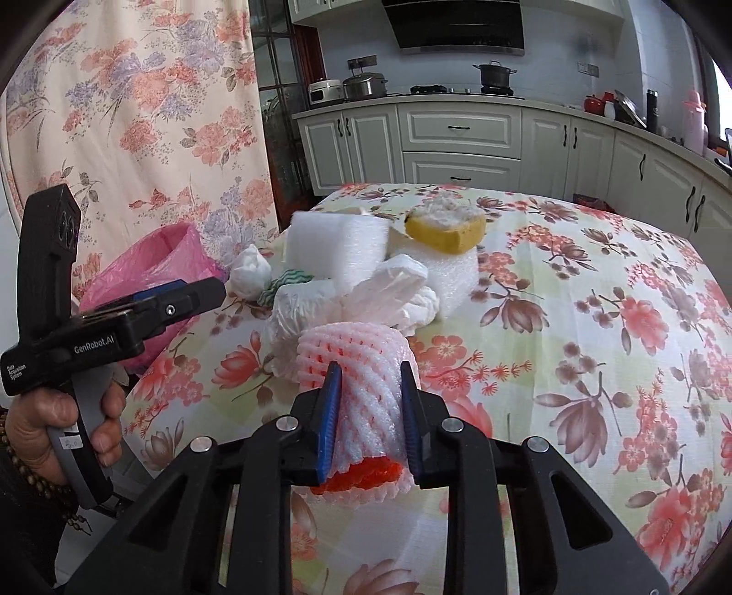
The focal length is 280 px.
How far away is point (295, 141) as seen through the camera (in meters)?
2.05

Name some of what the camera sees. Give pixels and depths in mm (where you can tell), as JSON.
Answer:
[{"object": "bin", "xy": [151, 266]}, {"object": "floral curtain", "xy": [137, 115]}, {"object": "pink foam net sleeve", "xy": [355, 353]}, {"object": "yellow sponge", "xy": [446, 227], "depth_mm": 221}]

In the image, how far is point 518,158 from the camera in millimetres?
1314

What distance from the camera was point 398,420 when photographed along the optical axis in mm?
93

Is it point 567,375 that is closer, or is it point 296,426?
point 296,426

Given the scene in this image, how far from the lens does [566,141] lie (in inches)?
43.04

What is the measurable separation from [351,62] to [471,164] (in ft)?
4.58

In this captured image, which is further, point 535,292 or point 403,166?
point 403,166

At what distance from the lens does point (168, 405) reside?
219 mm

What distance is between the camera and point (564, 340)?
0.676 feet

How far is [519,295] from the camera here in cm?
25.7

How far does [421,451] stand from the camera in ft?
0.23

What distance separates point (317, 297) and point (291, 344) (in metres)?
0.04

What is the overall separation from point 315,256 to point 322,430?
0.14m

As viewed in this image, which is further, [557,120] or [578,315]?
[557,120]

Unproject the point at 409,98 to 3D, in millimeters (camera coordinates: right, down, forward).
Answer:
(244, -1204, 1334)

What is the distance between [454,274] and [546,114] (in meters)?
1.59

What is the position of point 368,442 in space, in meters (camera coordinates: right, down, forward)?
(0.000, 0.047, 0.087)
